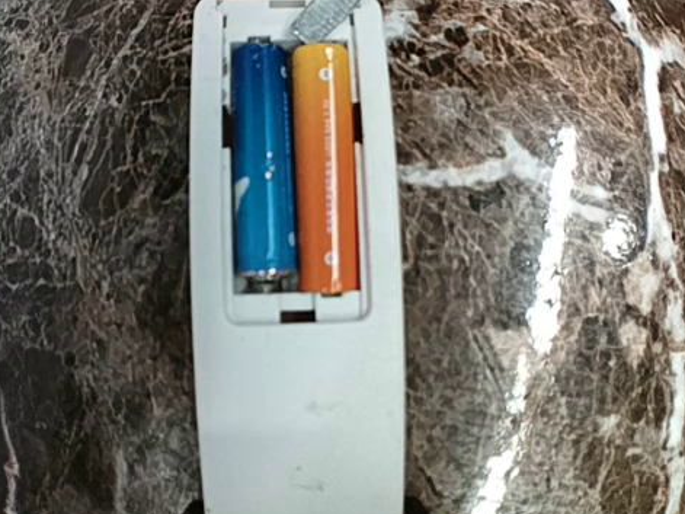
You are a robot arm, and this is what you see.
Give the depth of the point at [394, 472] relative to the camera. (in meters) 0.080 meters
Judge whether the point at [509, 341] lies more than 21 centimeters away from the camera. No
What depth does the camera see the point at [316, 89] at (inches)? 3.3 inches
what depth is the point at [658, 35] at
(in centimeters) 11.1 centimeters
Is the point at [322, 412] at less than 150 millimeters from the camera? Yes
